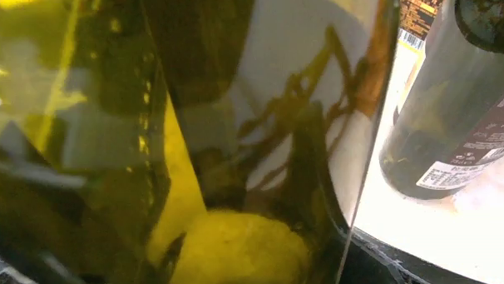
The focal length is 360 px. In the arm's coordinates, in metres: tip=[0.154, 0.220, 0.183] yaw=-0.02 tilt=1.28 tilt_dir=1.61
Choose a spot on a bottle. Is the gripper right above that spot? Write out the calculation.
Bottle: at (490, 90)
Spot straight below the gripper: (247, 276)
Offset right in the picture ≈ 0.129 m
Offset up in the picture ≈ 0.059 m
Picture right, in the arm's axes = (cos(yaw), sin(yaw)) = (cos(-0.02), sin(-0.02)) = (1.000, -0.020)
Picture up, in the arm's axes = (-sin(yaw), cos(yaw)) = (0.020, 1.000)
Move = offset right × picture right + offset up × picture up = 0.129 × (1.000, -0.020) + 0.059 × (0.020, 1.000) = (0.130, 0.056) m
Goal = tip + move = (0.154, 0.220) + (0.130, 0.056) = (0.284, 0.276) m
Length of the move = √(0.130² + 0.056²) = 0.142 m
Lined up (within 0.02 m)? 0.142 ≥ 0.02, so no
